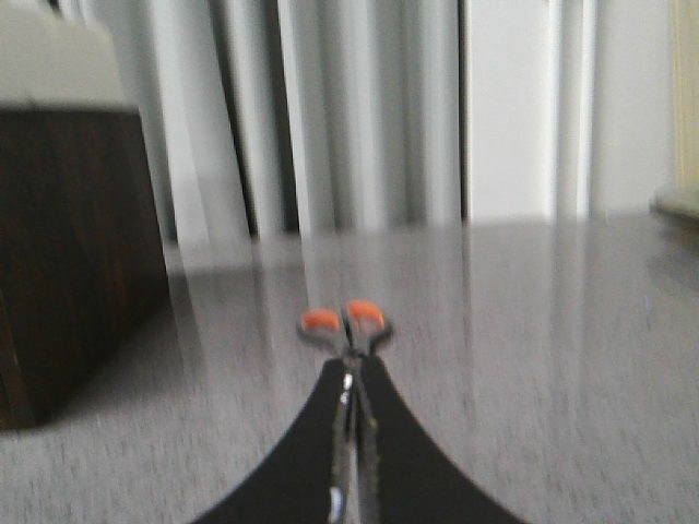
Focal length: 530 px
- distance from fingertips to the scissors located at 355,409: 3 centimetres
